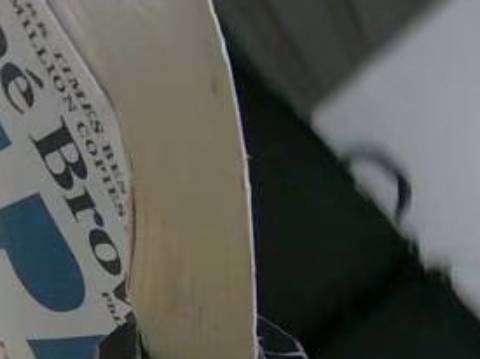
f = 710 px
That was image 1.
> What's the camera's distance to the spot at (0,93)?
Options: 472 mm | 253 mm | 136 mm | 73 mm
136 mm
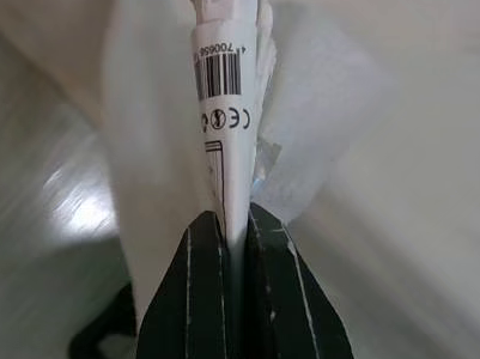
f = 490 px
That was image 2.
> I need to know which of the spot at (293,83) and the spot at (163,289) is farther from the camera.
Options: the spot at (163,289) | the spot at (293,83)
the spot at (293,83)
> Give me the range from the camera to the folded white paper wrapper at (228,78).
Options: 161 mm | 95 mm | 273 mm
95 mm
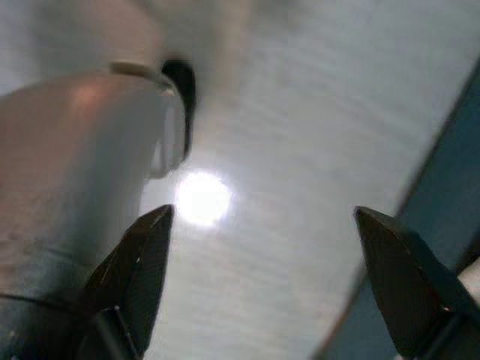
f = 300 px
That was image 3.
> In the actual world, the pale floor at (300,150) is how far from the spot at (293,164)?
31 mm.
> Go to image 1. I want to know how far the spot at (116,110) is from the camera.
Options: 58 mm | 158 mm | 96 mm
96 mm
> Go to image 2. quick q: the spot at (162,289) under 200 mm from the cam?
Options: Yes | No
Yes
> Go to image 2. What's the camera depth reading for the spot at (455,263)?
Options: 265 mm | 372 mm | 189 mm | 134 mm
265 mm
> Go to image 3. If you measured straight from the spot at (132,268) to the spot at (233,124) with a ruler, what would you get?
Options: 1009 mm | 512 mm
512 mm
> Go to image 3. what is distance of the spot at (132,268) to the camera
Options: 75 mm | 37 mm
75 mm
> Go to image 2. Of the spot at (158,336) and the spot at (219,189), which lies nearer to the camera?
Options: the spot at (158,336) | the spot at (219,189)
the spot at (158,336)
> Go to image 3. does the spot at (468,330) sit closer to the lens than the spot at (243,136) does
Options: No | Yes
Yes
